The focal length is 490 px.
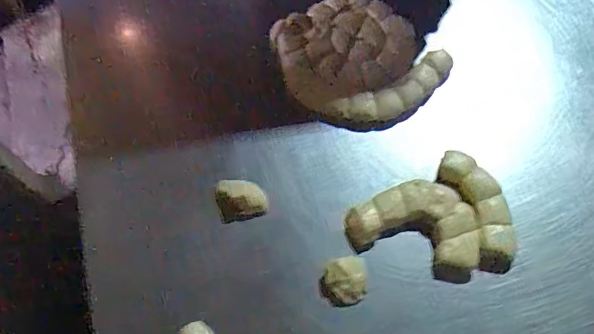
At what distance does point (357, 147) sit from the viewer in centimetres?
64.3

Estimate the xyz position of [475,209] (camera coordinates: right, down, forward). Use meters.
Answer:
(0.211, 0.050, 0.578)

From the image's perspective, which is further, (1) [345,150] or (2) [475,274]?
(1) [345,150]

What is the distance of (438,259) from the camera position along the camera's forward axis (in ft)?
1.86

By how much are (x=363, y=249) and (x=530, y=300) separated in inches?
7.64

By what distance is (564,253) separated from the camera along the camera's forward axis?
1.874 feet

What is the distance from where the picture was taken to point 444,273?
56.6cm

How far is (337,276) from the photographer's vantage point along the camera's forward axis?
1.780 feet

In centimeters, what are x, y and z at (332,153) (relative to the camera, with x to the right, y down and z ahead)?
(4.7, -1.8, 63.4)

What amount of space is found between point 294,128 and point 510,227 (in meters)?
0.29

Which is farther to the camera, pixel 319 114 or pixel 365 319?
pixel 319 114

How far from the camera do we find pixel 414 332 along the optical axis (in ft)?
1.79

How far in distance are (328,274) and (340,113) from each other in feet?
0.71

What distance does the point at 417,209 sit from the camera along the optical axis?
58.4cm

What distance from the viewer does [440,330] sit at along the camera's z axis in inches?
21.44

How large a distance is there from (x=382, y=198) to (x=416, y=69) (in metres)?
0.20

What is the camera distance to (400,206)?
58.5cm

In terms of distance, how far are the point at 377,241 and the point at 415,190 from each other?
0.08m

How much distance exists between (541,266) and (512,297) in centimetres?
5.3

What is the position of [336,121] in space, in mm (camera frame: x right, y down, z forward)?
(53, -62, 657)

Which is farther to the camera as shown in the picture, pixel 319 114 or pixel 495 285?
pixel 319 114
